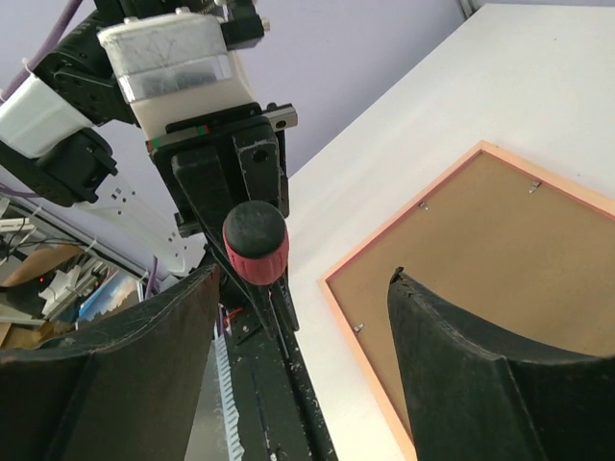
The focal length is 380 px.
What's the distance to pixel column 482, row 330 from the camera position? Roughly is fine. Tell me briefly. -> Approximately 0.08m.
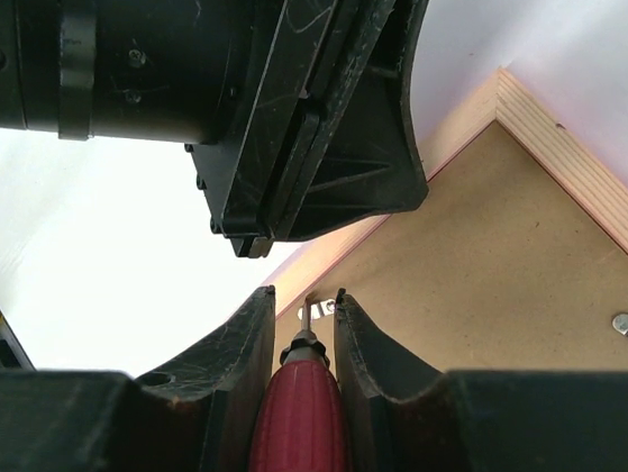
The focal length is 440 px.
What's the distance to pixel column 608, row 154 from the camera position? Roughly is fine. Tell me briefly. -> Approximately 0.18m.
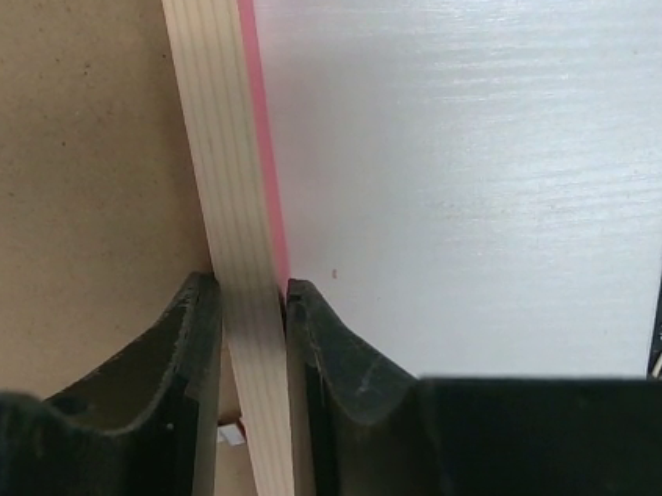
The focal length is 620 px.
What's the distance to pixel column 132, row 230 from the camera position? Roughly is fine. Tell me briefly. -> Approximately 0.15m.
